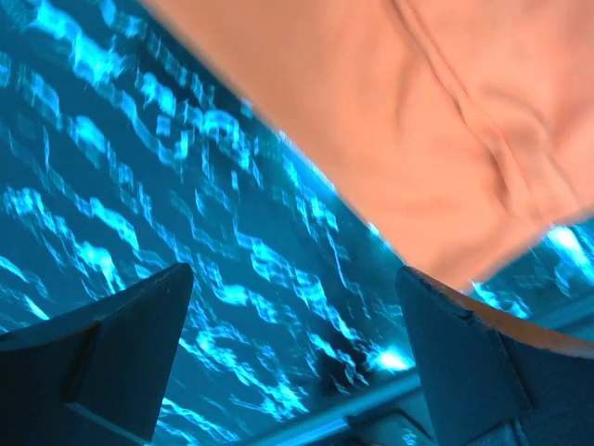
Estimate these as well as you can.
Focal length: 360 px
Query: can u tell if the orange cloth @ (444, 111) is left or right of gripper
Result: It's right for the orange cloth.
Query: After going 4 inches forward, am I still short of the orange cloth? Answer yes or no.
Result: yes
